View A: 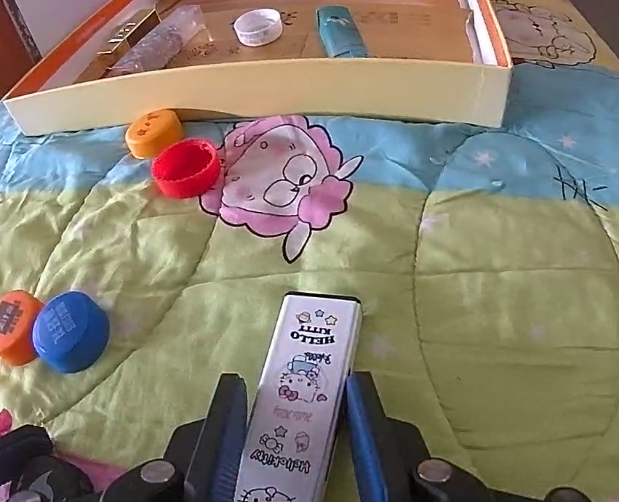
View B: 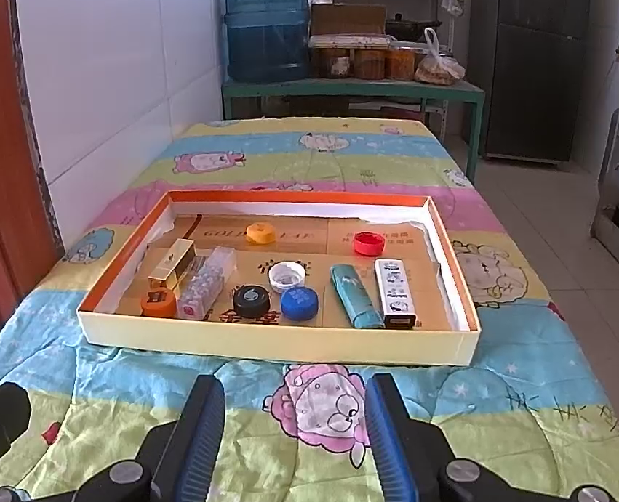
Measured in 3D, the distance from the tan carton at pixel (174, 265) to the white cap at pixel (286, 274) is 9.9 centimeters.
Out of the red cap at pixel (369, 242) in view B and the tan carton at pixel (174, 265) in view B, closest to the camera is the tan carton.
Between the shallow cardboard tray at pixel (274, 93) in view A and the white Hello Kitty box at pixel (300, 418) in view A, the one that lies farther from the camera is the shallow cardboard tray.
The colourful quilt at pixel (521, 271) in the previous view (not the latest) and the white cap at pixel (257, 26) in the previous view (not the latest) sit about 22.3 centimeters from each other.
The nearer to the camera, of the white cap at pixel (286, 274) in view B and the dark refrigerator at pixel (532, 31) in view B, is the white cap.
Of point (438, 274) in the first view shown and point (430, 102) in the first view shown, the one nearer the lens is point (438, 274) in the first view shown.
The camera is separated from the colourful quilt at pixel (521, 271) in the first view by 14.5 centimeters.
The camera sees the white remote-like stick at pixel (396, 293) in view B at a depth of 35.8 centimeters.
